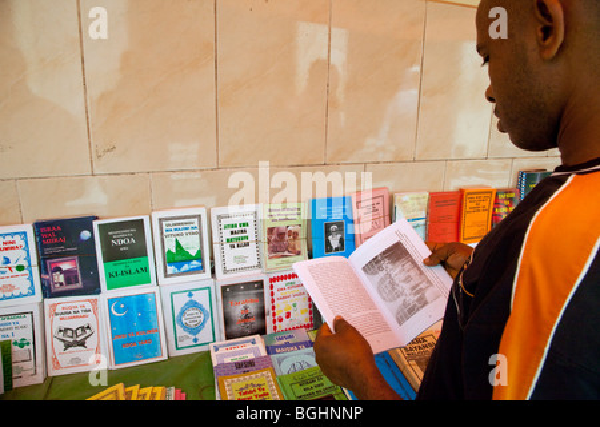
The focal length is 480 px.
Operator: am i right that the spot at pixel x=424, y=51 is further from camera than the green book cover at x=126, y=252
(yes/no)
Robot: yes
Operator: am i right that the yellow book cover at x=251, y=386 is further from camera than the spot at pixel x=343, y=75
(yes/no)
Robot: no
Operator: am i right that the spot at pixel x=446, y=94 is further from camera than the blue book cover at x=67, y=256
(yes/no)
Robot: yes
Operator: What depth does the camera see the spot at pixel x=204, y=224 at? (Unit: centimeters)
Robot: 126.5
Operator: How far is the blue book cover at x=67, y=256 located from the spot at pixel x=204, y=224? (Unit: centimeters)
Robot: 33.9
